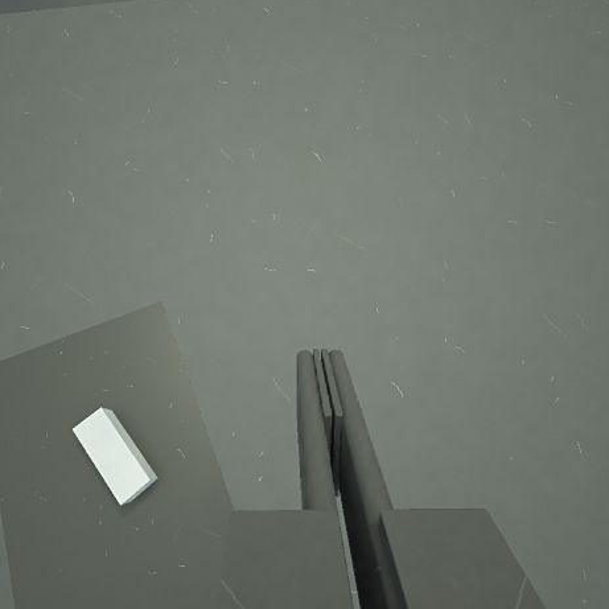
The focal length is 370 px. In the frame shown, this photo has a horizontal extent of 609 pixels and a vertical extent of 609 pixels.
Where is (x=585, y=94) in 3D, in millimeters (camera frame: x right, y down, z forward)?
(466, -351, 645)

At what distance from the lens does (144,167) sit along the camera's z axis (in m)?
0.51

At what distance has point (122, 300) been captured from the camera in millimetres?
438

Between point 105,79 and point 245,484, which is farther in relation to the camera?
point 105,79

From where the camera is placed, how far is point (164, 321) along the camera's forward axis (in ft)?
1.42

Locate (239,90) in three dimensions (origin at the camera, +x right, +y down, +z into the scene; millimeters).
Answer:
(-106, -342, 585)

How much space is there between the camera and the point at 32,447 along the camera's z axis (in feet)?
1.21

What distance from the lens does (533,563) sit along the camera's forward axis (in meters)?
0.38

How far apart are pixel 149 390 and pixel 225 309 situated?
0.407 ft

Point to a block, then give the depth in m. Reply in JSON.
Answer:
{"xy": [115, 455], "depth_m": 0.350}

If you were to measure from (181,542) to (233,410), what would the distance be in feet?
0.43

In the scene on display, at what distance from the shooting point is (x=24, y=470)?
0.36 metres

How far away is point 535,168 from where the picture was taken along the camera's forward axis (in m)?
0.57

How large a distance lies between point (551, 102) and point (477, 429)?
558 millimetres

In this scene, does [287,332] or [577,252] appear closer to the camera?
[287,332]

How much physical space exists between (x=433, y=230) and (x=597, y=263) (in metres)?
0.22

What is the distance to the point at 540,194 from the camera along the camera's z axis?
1.822ft
